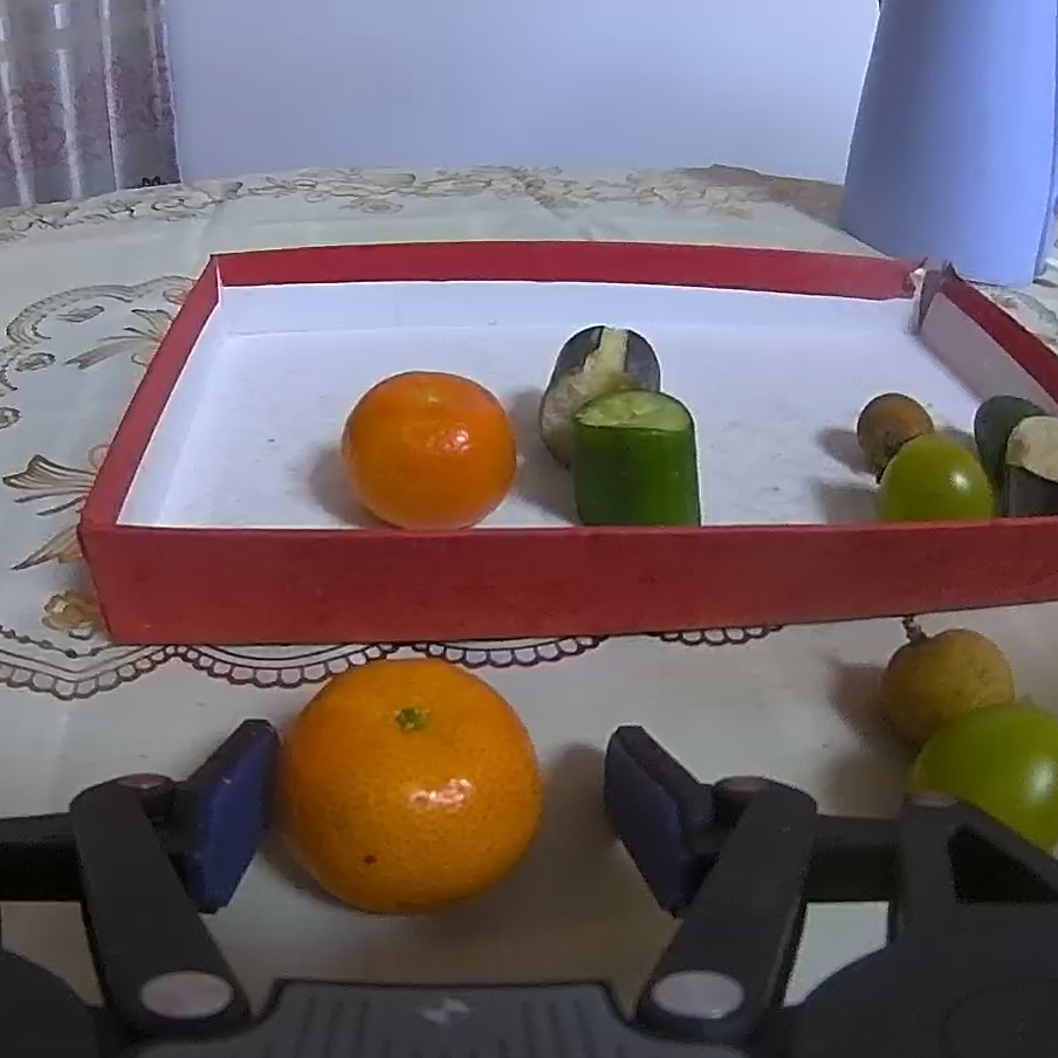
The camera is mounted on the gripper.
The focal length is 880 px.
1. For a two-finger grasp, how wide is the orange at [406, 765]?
Close to 1.7 in.
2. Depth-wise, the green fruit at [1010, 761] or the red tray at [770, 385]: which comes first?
Looks like the green fruit.
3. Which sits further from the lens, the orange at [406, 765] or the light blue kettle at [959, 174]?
The light blue kettle is further.
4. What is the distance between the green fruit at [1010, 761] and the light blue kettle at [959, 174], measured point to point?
About 18.5 in apart.
